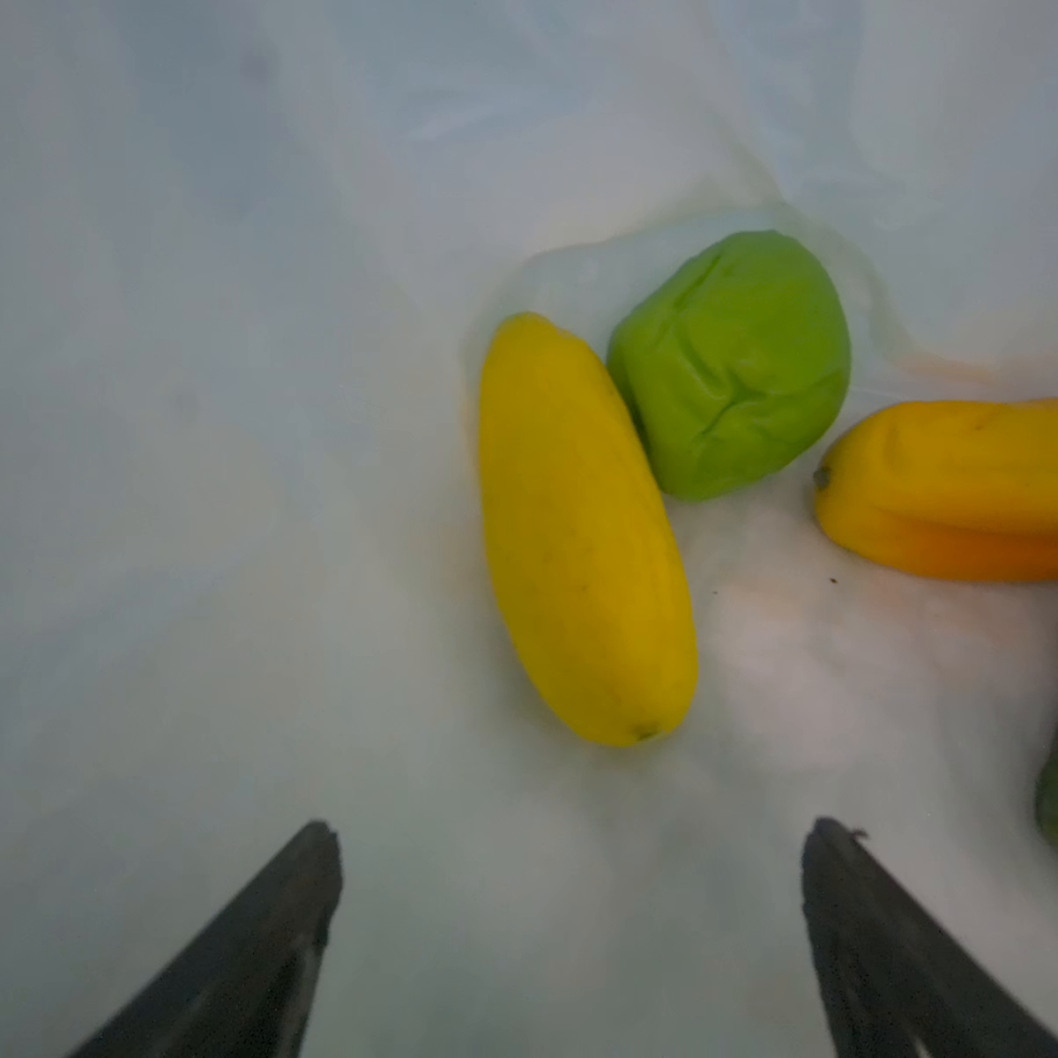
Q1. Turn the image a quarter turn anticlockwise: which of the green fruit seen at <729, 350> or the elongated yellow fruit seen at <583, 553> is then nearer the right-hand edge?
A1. the elongated yellow fruit

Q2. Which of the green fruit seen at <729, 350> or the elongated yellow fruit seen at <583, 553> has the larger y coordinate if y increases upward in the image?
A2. the green fruit

